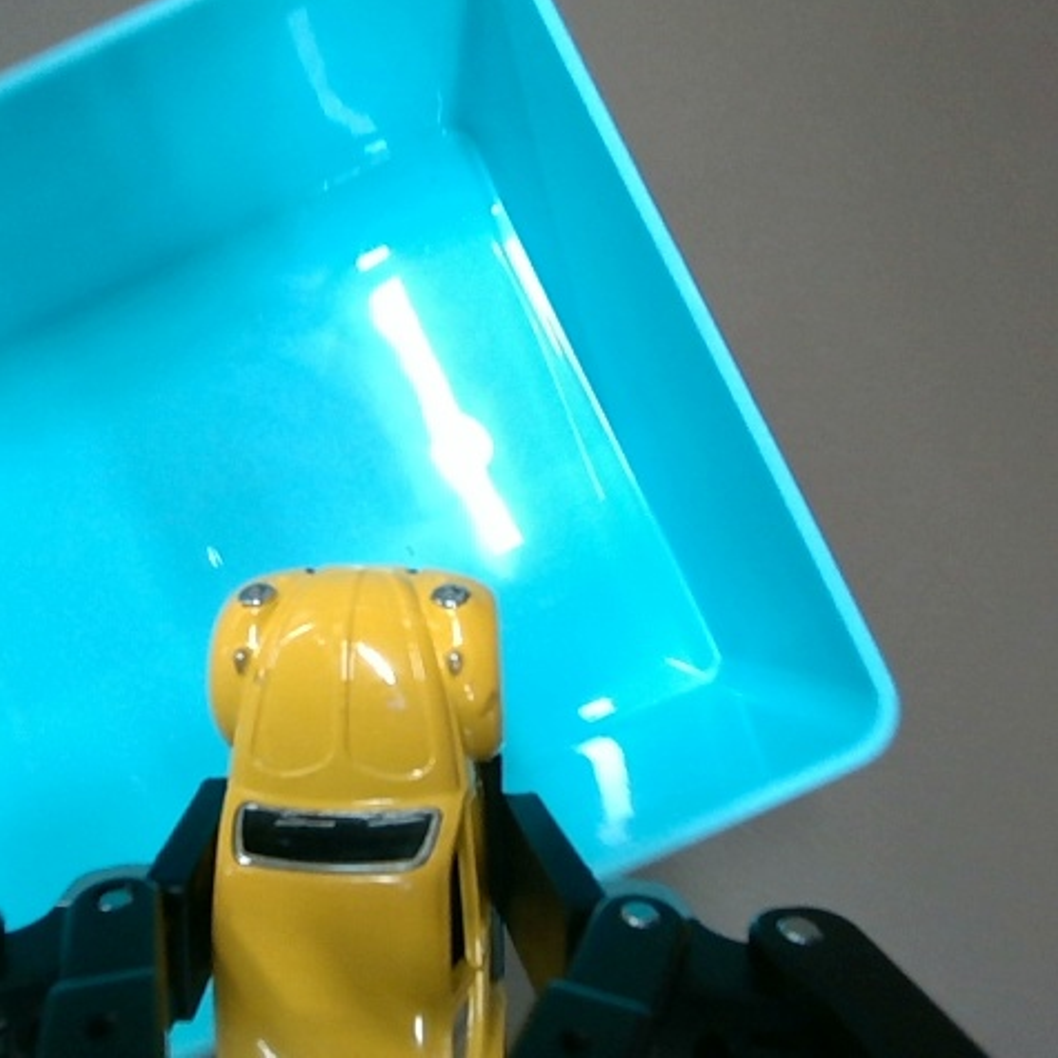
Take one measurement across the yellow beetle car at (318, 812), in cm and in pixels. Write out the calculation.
True size ≈ 4.1 cm
Edges: (224, 813), (484, 811)
Size in pixels = √((484 − 224)² + (813 − 811)²) = 260 px
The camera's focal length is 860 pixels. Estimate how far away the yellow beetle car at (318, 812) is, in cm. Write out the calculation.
Depth = focal length × true size / size in pixels = 860 × 4.1 / 260 = 13.6 cm
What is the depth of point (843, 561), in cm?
29.8
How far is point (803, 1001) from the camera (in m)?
0.095
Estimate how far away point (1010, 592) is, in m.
0.294
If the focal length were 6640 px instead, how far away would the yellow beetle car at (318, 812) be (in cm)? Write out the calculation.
Depth = focal length × true size / size in pixels = 6640 × 4.1 / 260 = 104.7 cm
